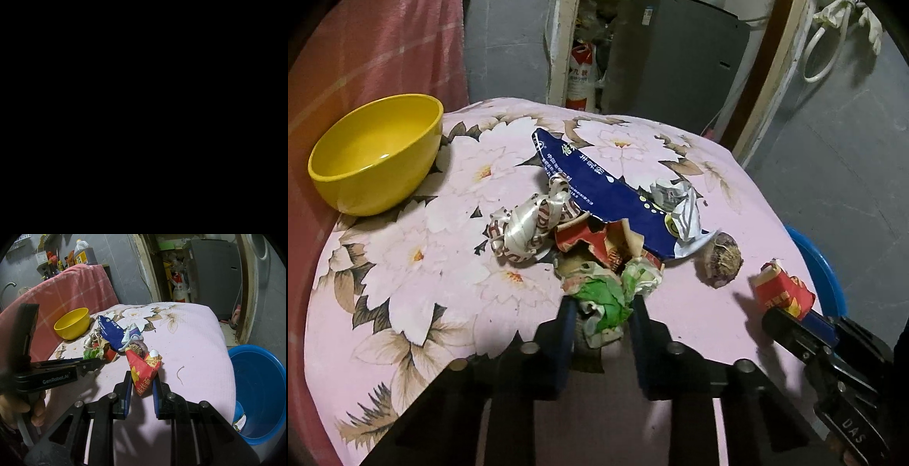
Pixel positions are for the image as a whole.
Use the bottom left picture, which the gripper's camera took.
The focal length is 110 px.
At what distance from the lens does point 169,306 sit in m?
0.256

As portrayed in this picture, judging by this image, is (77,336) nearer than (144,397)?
No

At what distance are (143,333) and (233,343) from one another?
92.1cm

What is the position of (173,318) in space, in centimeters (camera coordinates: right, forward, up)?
(6.5, 20.5, 5.7)

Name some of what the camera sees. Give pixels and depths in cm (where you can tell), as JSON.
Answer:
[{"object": "blue packet", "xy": [239, 416]}, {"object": "red noodle wrapper", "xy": [143, 371], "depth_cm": 10.3}]

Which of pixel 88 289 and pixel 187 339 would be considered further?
pixel 88 289

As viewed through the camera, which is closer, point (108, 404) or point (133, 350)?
point (108, 404)

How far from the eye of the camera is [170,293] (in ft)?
4.493

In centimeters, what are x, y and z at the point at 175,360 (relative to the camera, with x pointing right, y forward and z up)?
(4.5, 14.2, -1.8)

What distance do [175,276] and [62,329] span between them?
1.474 meters

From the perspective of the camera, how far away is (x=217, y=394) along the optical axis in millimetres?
93

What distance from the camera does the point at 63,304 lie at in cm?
32.1

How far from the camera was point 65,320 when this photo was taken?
346mm

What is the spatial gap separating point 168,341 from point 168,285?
1433 mm

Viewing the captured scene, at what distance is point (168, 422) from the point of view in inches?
3.54

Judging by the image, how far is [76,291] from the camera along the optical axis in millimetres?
360

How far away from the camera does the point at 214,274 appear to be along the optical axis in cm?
63.7
